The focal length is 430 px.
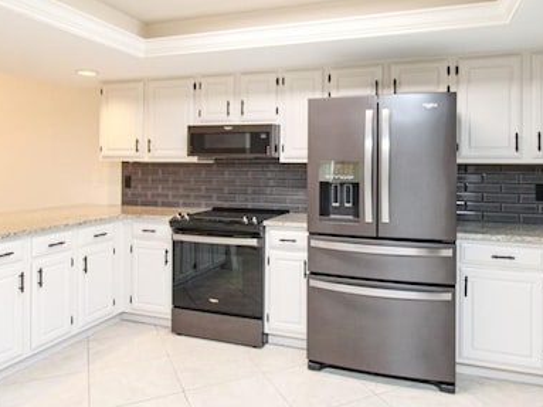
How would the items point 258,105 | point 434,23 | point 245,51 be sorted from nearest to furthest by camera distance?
point 434,23
point 245,51
point 258,105

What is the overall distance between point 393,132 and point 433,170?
1.05 ft

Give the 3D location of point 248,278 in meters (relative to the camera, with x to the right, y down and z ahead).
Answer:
(-0.16, 0.54, 3.23)

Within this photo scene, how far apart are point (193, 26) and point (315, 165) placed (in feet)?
4.36

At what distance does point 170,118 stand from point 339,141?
5.50 ft

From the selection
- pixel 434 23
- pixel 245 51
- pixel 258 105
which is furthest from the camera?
pixel 258 105

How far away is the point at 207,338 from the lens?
337 cm

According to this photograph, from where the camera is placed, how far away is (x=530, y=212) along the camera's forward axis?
3.01 m

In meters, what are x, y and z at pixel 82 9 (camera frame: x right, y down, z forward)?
(-1.14, -1.18, 2.56)

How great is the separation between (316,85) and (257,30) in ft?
2.31

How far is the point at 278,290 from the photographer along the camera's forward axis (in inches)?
125

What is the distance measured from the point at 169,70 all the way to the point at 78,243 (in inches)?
58.5

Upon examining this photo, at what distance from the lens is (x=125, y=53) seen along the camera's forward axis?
2926 millimetres

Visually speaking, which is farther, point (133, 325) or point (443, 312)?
point (133, 325)

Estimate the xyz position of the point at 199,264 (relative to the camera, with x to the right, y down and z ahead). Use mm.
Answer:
(-548, 454, 3384)

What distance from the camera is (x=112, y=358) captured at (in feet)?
10.2

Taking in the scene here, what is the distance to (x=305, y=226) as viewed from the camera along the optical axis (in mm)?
3041

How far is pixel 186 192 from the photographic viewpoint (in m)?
4.05

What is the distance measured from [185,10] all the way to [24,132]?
2.81m

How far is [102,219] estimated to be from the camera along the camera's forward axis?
3.43 meters

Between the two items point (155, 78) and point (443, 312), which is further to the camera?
point (155, 78)

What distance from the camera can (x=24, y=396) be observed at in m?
2.61

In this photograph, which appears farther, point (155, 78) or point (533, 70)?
point (155, 78)
